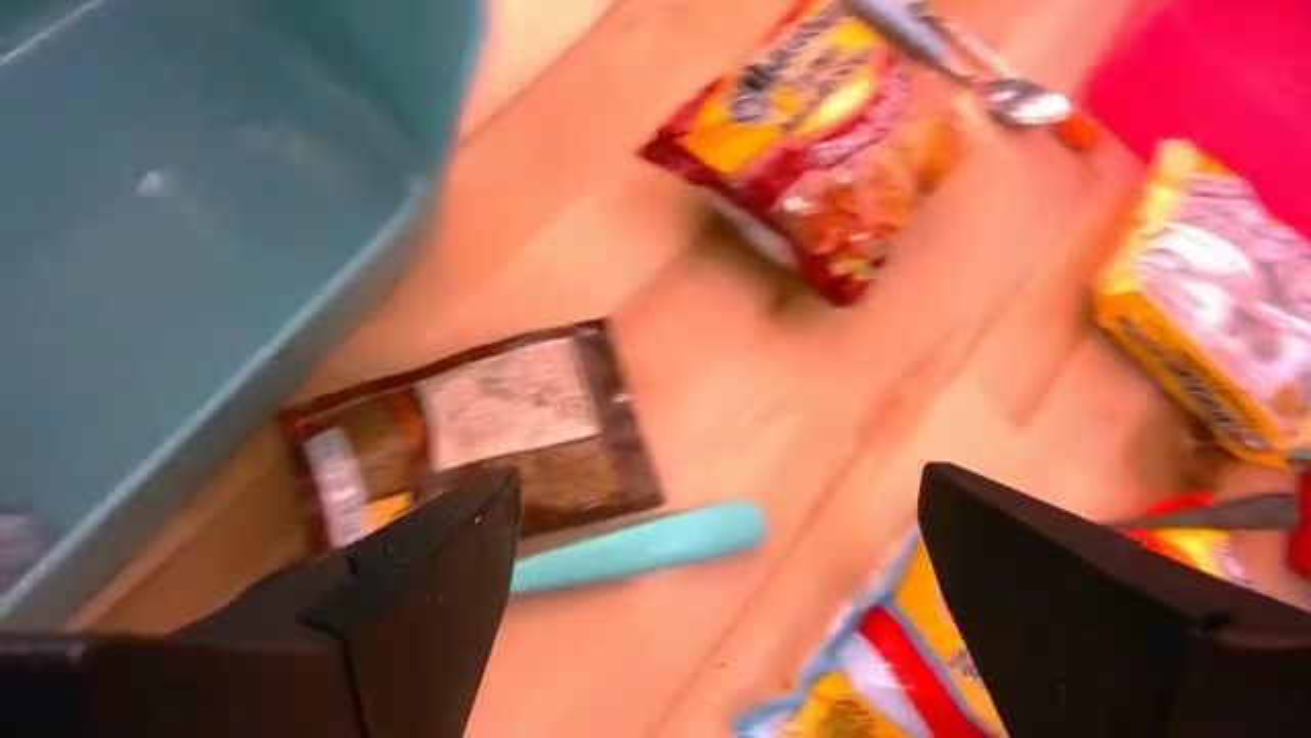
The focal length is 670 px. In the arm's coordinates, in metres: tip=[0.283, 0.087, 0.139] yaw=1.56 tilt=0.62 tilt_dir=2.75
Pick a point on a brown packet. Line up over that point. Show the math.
Brown packet: at (521, 402)
Where the gripper would land: (590, 511)
Offset right in the image ≈ -0.027 m
Offset up in the image ≈ 0.040 m
Image right, in the arm's axes = (cos(yaw), sin(yaw)) = (cos(1.56), sin(1.56)) = (0.011, 1.000)
Image up, in the arm's axes = (-sin(yaw), cos(yaw)) = (-1.000, 0.011)
Move = offset right × image right + offset up × image up = -0.027 × (0.011, 1.000) + 0.040 × (-1.000, 0.011) = (-0.040, -0.027) m
New position = tip + move = (0.283, 0.087) + (-0.040, -0.027) = (0.243, 0.060) m
Distance to move = √((-0.040)² + (-0.027)²) = 0.048 m
Lined up before moving (within 0.02 m)? 0.048 ≥ 0.02, so no
